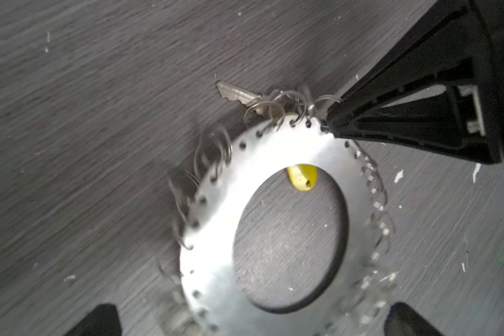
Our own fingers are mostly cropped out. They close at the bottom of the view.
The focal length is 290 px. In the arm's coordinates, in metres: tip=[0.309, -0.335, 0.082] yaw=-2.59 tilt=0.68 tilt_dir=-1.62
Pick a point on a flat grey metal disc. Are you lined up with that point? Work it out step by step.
Flat grey metal disc: pixel (214, 268)
Where the gripper would land, going straight down: (195, 268)
Error right in the picture ≈ 0.011 m
Error up in the picture ≈ -0.001 m
Picture right, in the arm's axes = (cos(yaw), sin(yaw)) = (cos(-2.59), sin(-2.59)) = (-0.852, -0.524)
Picture up, in the arm's axes = (-sin(yaw), cos(yaw)) = (0.524, -0.852)
Move = error right × picture right + error up × picture up = 0.011 × (-0.852, -0.524) + (-0.001) × (0.524, -0.852) = (-0.010, -0.005) m
New position = tip + move = (0.309, -0.335) + (-0.010, -0.005) = (0.299, -0.340) m
Length of the move = √((-0.010)² + (-0.005)²) = 0.011 m
Lined up (within 0.02 m)? 0.011 < 0.02, so yes
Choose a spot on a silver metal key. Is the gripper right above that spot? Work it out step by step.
Silver metal key: pixel (235, 93)
Where the gripper would land, going straight down: (195, 268)
Error right in the picture ≈ 0.022 m
Error up in the picture ≈ 0.092 m
Picture right, in the arm's axes = (cos(yaw), sin(yaw)) = (cos(-2.59), sin(-2.59)) = (-0.852, -0.524)
Picture up, in the arm's axes = (-sin(yaw), cos(yaw)) = (0.524, -0.852)
Move = error right × picture right + error up × picture up = 0.022 × (-0.852, -0.524) + 0.092 × (0.524, -0.852) = (0.029, -0.090) m
New position = tip + move = (0.309, -0.335) + (0.029, -0.090) = (0.338, -0.425) m
Length of the move = √(0.029² + (-0.090)²) = 0.095 m
Lined up (within 0.02 m)? 0.095 ≥ 0.02, so no
